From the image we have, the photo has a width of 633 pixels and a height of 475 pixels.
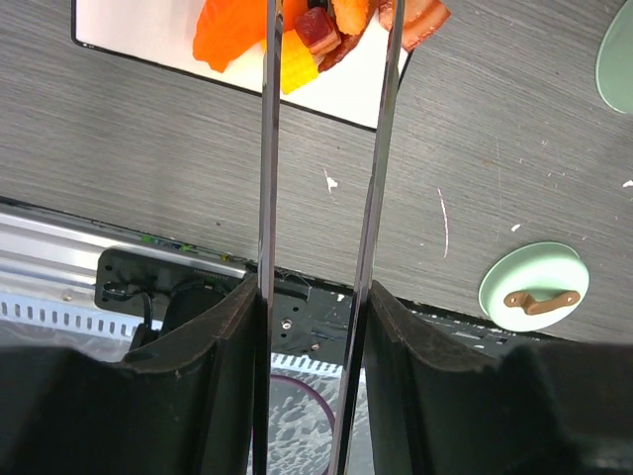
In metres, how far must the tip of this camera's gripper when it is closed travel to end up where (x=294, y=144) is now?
0.19

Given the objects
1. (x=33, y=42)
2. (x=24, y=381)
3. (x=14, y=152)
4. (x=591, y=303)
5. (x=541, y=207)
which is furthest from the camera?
(x=591, y=303)

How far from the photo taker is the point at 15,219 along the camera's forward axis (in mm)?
326

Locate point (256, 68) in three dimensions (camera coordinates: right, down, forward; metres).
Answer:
(-0.041, -0.116, 0.262)

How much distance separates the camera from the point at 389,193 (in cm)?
34.3

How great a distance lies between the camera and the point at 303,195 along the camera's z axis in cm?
33.8

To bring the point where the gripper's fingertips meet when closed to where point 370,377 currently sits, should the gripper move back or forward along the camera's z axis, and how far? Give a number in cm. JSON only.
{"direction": "back", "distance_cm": 3.6}

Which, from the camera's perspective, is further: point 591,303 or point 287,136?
point 591,303

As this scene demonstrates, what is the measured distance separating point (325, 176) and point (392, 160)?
0.06 m

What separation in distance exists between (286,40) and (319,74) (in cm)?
3.9

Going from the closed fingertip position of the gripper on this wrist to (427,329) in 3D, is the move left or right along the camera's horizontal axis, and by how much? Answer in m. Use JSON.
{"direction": "right", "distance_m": 0.029}

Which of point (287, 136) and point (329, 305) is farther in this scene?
point (329, 305)

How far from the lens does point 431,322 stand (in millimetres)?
440

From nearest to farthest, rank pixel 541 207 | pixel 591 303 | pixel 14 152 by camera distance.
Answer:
pixel 14 152
pixel 541 207
pixel 591 303

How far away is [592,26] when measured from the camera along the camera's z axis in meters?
0.28

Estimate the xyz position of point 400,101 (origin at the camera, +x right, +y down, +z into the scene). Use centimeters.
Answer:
(6.4, -10.7, 30.0)

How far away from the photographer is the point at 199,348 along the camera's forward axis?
0.08 metres

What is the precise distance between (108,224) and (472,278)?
35.8 cm

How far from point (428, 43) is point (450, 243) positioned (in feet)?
0.61

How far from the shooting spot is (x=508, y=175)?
0.34 meters

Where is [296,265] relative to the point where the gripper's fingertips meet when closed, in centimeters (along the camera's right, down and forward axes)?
(-1.8, 0.9, 23.0)

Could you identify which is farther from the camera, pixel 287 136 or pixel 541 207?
pixel 541 207

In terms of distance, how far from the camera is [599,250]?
0.40m

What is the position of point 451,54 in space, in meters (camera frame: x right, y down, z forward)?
(0.099, -0.136, 0.284)

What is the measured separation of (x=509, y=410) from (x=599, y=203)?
1.364ft

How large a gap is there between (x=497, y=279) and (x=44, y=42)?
0.43 meters

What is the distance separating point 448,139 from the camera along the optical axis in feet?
1.05
